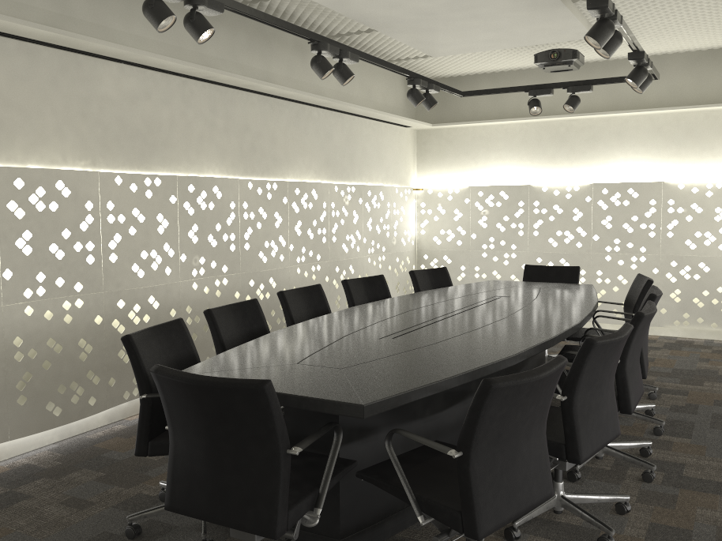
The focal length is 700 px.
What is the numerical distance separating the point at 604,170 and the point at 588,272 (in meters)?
0.96

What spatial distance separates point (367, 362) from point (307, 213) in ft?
10.4

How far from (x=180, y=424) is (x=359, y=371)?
618 mm

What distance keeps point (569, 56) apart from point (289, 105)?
2.14 metres

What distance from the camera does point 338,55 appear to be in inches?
151

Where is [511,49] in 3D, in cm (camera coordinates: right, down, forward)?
(124, -183, 580)

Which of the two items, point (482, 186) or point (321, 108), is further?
point (482, 186)

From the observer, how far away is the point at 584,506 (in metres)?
2.82

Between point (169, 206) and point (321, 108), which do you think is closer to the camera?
point (169, 206)

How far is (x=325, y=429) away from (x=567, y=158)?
539cm

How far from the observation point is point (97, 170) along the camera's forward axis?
3.80m

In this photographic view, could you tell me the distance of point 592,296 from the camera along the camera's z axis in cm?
424

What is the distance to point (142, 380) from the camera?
2.50 metres

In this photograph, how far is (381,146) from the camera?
22.3ft

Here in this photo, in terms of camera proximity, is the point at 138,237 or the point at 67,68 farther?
the point at 138,237

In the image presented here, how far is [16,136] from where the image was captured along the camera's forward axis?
133 inches

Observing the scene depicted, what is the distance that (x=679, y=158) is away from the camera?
6297 mm

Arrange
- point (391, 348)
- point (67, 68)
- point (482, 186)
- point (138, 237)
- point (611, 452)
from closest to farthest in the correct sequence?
point (391, 348) < point (611, 452) < point (67, 68) < point (138, 237) < point (482, 186)

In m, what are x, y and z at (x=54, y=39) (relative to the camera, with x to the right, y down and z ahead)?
(-1.47, -1.11, 3.33)

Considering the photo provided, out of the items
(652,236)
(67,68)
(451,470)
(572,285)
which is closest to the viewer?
(451,470)

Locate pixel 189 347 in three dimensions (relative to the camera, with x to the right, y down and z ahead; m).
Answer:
(-0.70, 0.32, 2.85)

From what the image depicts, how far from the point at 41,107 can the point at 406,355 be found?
227 centimetres

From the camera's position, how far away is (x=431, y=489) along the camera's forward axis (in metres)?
2.05
